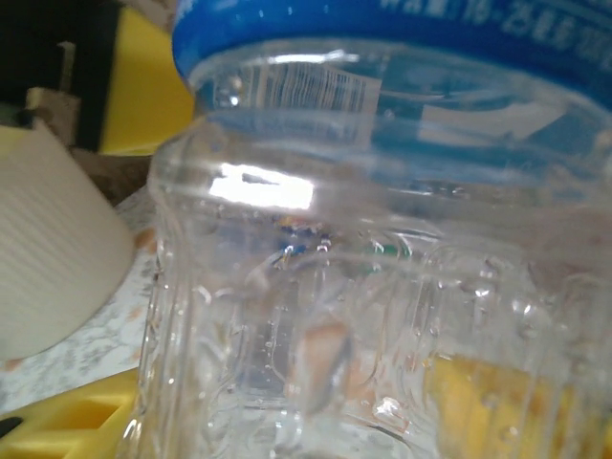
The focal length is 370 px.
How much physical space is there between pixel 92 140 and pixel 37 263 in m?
0.305

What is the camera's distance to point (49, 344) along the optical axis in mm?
422

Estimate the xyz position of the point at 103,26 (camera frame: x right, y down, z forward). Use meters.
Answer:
(-0.080, -0.079, 0.144)

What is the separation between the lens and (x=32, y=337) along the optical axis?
0.407 metres

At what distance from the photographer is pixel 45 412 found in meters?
0.062

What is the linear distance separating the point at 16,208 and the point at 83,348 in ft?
0.532

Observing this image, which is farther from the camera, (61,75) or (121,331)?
(121,331)

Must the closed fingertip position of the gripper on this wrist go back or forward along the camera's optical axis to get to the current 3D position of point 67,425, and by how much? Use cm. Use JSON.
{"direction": "back", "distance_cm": 3.3}

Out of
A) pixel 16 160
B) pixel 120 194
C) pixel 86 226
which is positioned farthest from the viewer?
pixel 120 194

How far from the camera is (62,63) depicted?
0.148m

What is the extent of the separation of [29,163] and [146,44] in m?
0.305

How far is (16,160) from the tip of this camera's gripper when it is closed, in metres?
0.394

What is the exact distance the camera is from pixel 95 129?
0.151m

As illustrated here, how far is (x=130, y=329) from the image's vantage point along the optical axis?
0.402 m

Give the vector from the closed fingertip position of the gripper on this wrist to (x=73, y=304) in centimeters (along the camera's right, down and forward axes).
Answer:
(-26.6, 4.9, 32.2)

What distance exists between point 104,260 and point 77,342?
9.6 centimetres

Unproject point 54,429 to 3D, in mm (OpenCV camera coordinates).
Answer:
(-41, 32, 59)

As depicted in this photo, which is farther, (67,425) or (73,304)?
(73,304)

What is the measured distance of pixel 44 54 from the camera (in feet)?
0.471

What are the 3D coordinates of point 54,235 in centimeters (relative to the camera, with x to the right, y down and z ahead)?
(-27.0, 0.7, 39.3)

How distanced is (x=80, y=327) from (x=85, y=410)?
44.0 centimetres

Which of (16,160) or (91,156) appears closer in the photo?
(16,160)

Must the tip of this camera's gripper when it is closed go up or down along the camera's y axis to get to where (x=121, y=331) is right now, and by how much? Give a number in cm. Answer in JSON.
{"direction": "down", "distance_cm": 7.6}

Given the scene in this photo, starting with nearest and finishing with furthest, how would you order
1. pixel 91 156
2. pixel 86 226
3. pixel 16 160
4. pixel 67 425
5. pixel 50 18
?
1. pixel 67 425
2. pixel 50 18
3. pixel 16 160
4. pixel 86 226
5. pixel 91 156

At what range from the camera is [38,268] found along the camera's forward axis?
38.1 cm

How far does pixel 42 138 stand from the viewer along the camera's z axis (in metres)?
0.391

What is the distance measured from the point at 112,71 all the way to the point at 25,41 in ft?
0.099
